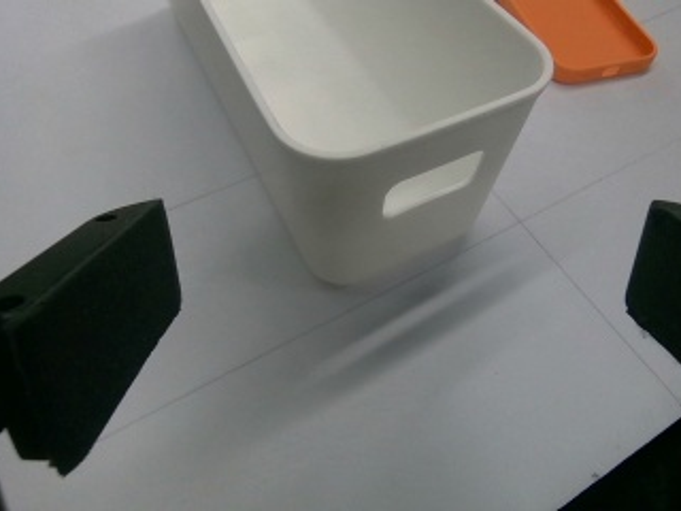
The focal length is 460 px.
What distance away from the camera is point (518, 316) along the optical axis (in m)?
0.203

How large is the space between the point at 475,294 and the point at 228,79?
0.460 feet

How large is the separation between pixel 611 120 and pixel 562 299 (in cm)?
13.0

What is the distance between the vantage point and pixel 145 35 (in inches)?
12.35

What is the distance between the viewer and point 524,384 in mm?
187

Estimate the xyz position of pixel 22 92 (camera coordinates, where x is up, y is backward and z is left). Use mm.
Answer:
(97, -286, 188)

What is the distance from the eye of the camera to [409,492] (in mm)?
169

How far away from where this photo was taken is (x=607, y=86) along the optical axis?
0.278 m

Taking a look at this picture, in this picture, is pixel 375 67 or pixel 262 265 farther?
pixel 375 67

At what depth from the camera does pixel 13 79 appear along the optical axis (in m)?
0.292

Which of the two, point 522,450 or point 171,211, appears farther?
point 171,211

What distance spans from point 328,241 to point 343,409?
0.068 metres

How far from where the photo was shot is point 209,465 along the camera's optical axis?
17.7 cm

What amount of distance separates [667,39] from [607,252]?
0.634 feet

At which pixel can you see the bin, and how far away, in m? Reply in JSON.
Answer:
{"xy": [369, 118], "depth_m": 0.267}

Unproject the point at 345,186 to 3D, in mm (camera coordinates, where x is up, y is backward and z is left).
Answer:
(21, -141, -2)

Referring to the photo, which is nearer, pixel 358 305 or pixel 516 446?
pixel 516 446

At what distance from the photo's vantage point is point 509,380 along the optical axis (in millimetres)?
188
